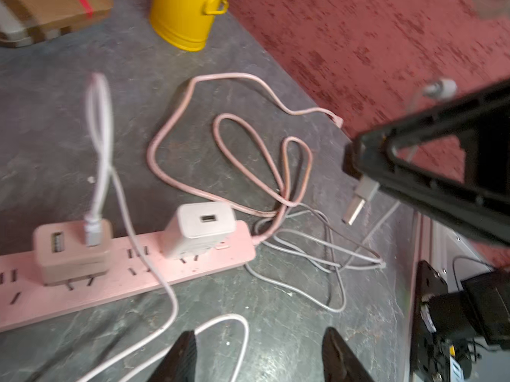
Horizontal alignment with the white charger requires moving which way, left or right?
left
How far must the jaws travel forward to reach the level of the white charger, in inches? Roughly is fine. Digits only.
4
